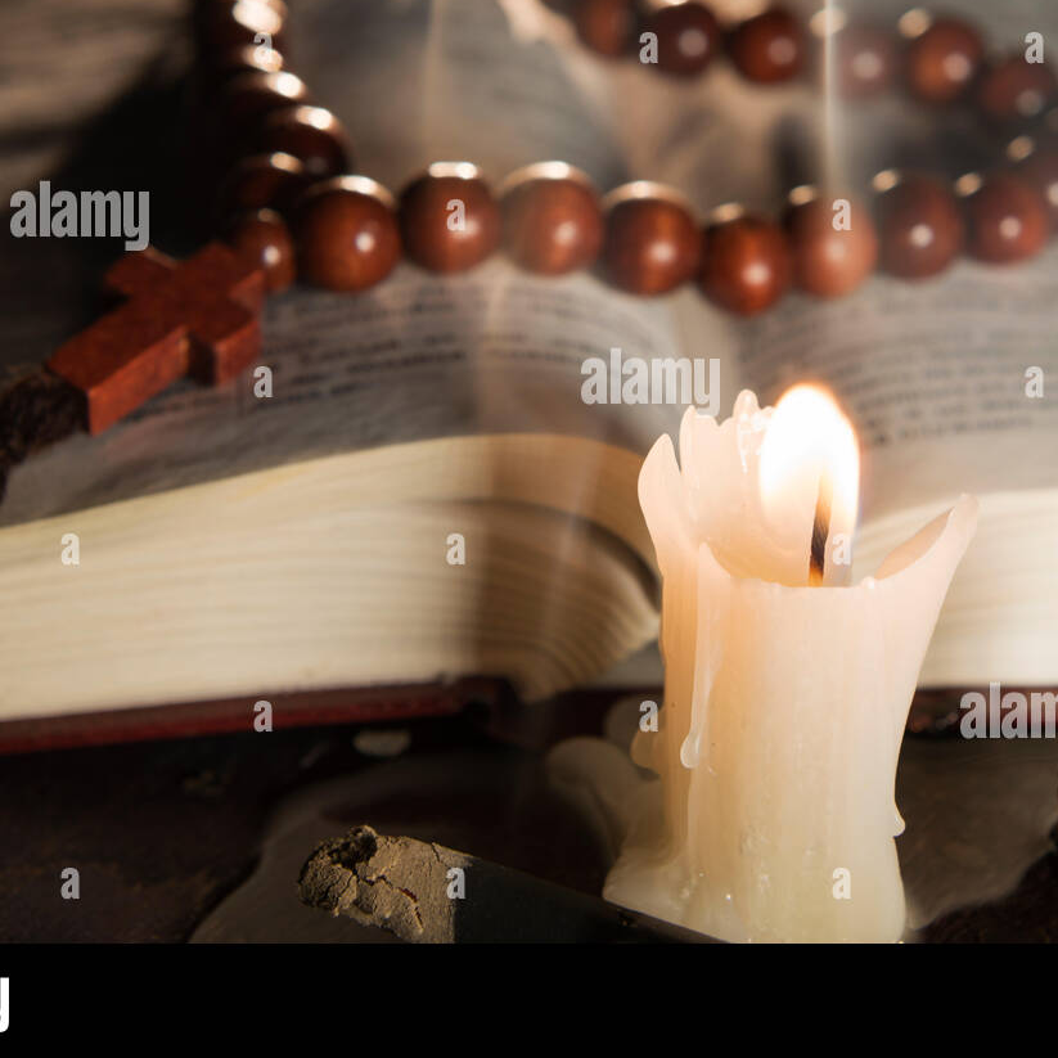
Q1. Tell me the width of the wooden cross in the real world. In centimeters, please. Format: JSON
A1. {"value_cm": 1.5}

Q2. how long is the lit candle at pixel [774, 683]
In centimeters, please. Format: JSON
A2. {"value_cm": 4.7}

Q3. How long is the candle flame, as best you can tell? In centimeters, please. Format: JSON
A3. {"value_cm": 1.7}

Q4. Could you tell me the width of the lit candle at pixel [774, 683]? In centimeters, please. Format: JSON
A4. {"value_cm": 2.2}

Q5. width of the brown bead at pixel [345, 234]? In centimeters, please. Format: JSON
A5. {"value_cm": 1.2}

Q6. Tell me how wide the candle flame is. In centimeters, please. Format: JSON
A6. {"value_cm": 0.8}

